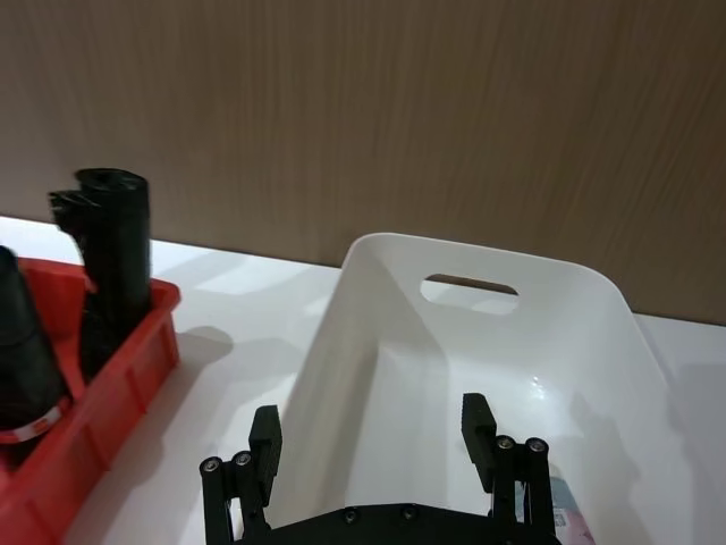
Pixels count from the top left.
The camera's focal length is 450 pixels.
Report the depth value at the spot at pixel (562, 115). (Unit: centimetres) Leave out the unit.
38.6

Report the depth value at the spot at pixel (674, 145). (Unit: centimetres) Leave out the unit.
38.5

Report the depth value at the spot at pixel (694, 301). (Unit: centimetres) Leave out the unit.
46.8

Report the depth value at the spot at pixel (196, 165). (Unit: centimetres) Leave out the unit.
46.9

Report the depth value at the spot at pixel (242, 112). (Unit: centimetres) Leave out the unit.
43.0

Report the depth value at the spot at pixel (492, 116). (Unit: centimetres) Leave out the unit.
39.6

